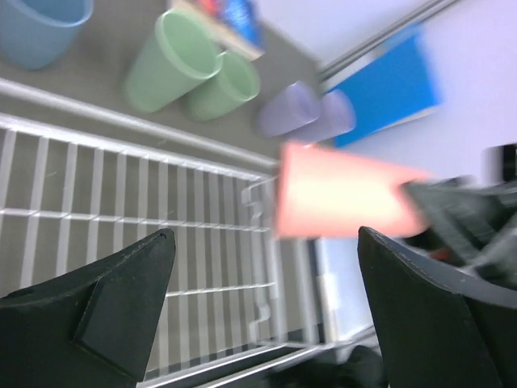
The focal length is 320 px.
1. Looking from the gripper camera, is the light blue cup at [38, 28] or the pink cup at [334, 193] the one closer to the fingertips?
pink cup
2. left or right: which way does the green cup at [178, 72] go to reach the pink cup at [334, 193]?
right
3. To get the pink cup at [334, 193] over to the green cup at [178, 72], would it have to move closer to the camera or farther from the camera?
farther
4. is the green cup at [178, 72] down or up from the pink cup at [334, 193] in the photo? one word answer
up
